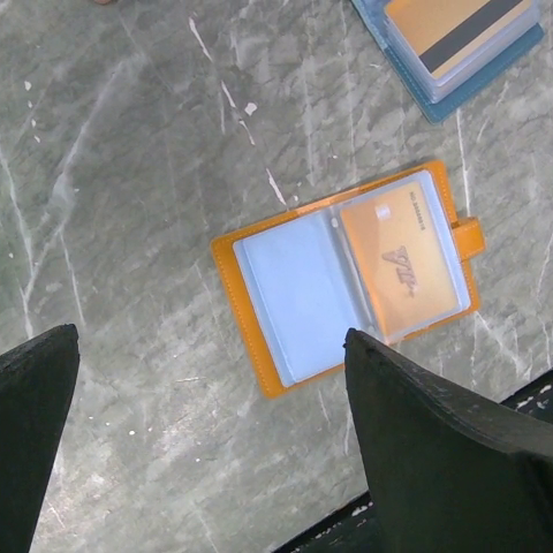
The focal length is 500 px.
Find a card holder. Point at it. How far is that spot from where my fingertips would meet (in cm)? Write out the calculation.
Where the fingertips would meet: pixel (209, 338), depth ≈ 14.9 cm
Card holder: pixel (290, 264), depth ≈ 30.3 cm
Forward = object depth - fingertip depth = 30.3 - 14.9 = 15.4 cm
Right of the fingertips ≈ 4.3 cm
Down from the fingertips ≈ -2.7 cm
Straight-line distance = √(forward² + right² + down²) = √(15.4² + 4.3² + (-2.7)²) = 16.2 cm
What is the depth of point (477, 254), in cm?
32.2
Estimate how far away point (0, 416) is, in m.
0.10
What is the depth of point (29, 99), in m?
0.28
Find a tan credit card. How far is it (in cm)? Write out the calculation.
Pixel: (392, 236)
Edges: (378, 194), (420, 322)
Size in pixels = √((420 - 378)² + (322 - 194)²) = 135 px
Real size ≈ 8.6 cm
Distance = focal length × real size / size in pixels = 500 × 8.6 / 135 = 31.9 cm
